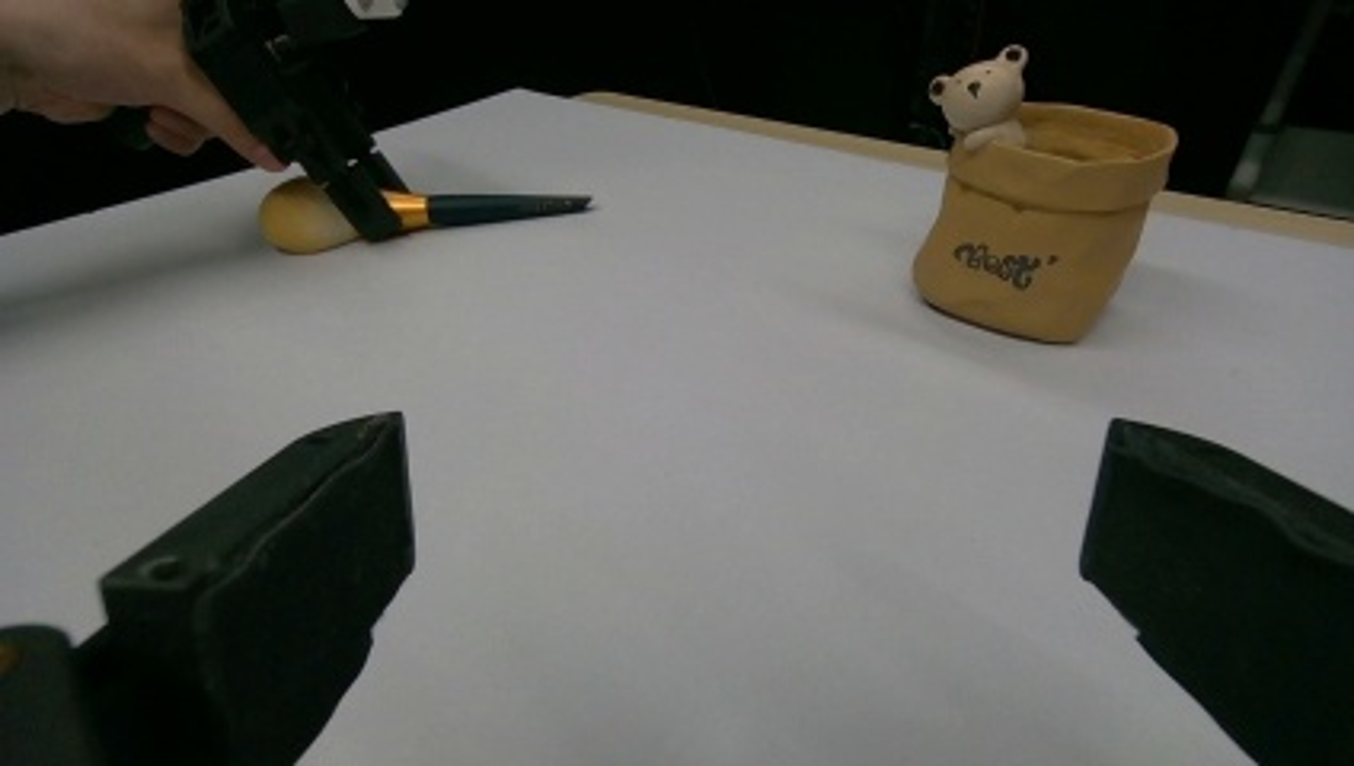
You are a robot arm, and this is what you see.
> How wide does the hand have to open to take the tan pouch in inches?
about 2.8 in
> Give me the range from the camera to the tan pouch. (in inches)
about 10.1 in
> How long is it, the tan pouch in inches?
about 4.0 in
